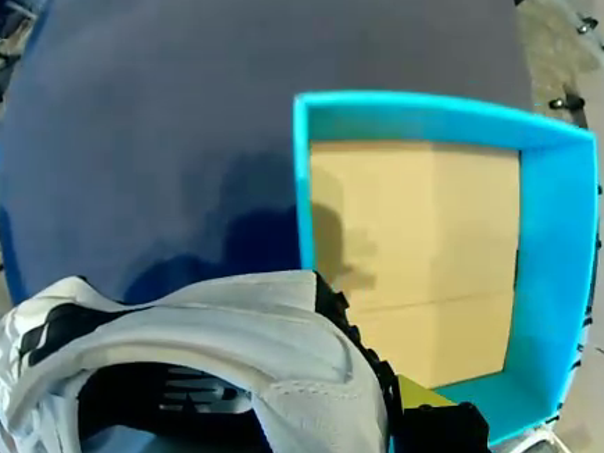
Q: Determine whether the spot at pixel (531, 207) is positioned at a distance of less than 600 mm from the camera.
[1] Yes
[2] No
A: 1
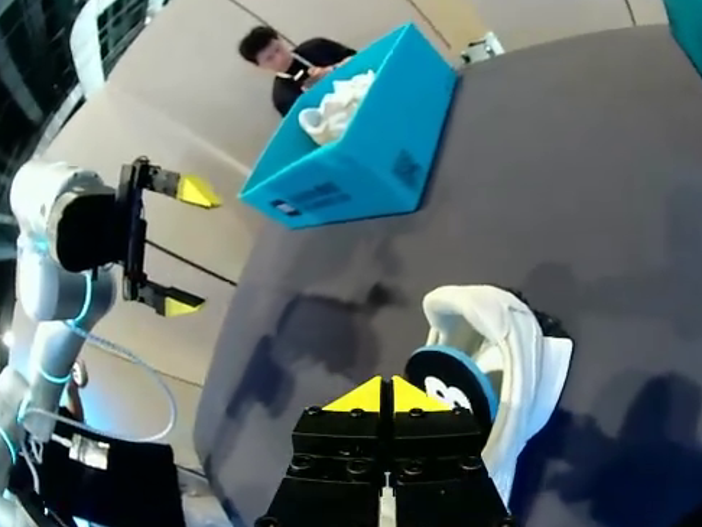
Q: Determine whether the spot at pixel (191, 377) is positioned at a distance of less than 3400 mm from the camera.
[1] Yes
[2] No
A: 1
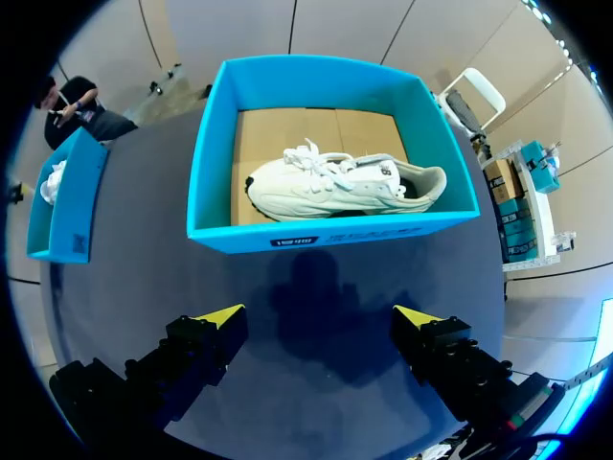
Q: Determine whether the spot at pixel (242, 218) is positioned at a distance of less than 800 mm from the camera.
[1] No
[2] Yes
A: 2
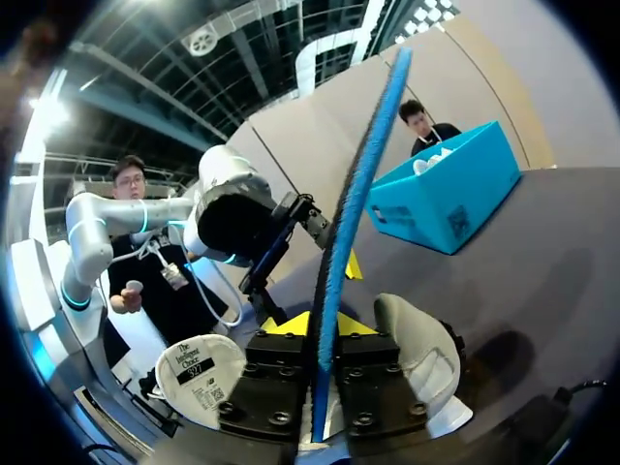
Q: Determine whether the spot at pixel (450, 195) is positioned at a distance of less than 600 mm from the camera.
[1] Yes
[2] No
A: 1
